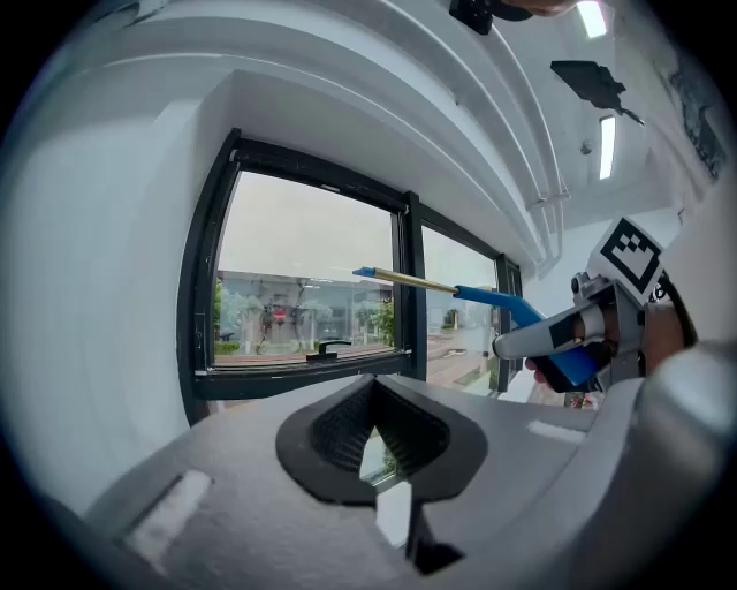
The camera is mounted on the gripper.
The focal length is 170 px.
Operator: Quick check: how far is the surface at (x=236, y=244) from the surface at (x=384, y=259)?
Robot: about 654 mm
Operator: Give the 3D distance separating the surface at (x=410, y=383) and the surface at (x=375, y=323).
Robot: about 743 mm
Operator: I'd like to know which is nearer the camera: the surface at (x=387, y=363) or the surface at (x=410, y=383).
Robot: the surface at (x=410, y=383)
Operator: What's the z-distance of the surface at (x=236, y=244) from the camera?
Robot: about 514 mm
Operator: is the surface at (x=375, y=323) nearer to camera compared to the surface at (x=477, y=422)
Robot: no
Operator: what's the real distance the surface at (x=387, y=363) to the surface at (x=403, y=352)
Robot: about 106 mm
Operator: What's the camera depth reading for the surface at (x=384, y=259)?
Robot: about 884 mm
